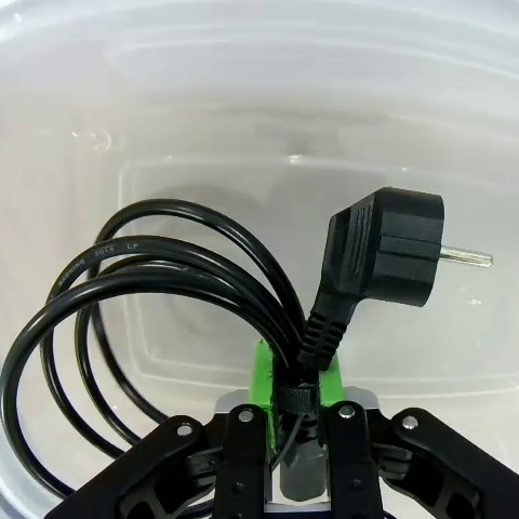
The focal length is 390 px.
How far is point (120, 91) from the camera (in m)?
0.16
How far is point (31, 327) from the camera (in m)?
0.11
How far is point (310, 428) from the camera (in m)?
0.14
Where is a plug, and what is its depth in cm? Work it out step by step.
Pixel: (383, 249)
Opposite edges: (335, 214), (390, 301)
Size in the image = sqrt((390 - 335)^2 + (301 - 214)^2) = 103 px
True size ≈ 3.0 cm
Depth = focal length * true size / size in the image = 390 * 3.0 / 103 = 11.4 cm
